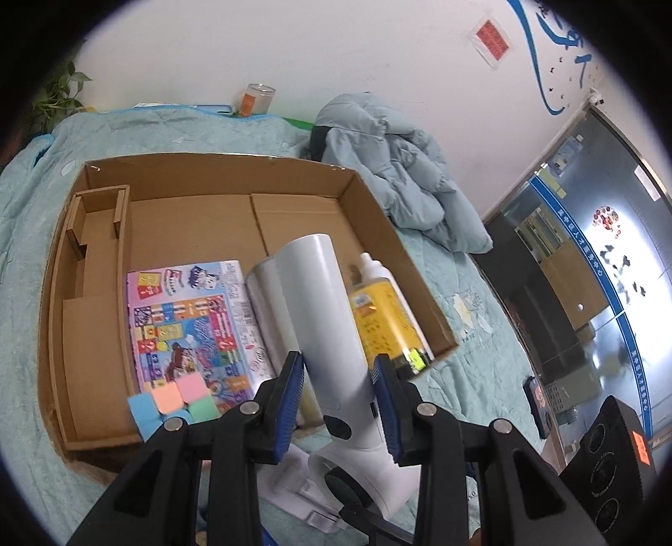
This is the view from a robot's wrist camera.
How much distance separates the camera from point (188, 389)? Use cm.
13.4 cm
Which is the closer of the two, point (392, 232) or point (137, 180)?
Point (137, 180)
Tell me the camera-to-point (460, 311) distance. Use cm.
47.9 cm
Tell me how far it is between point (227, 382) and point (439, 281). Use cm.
43.4 cm
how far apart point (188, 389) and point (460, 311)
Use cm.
48.7 cm
